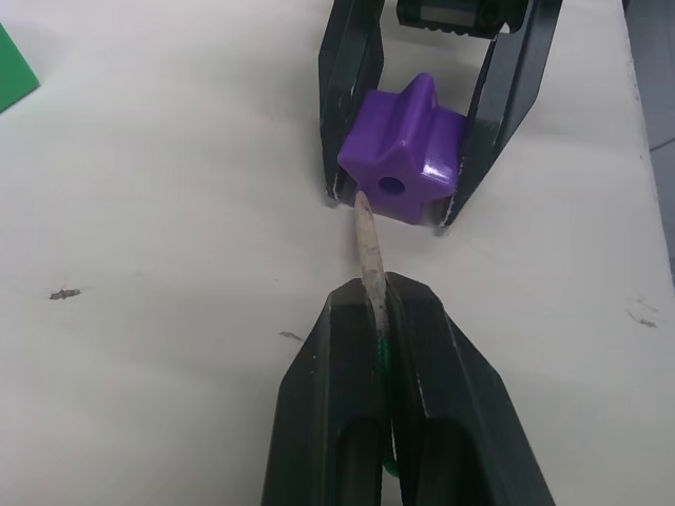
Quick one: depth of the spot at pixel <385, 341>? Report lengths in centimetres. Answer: 7.5 centimetres
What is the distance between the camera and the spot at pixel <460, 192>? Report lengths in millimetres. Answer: 118 millimetres
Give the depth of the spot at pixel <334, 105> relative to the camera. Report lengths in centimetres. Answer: 12.0 centimetres
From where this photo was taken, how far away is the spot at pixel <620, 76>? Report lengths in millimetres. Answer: 169 millimetres
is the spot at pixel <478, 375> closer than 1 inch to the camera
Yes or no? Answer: no
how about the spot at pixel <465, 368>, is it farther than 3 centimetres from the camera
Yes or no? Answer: yes
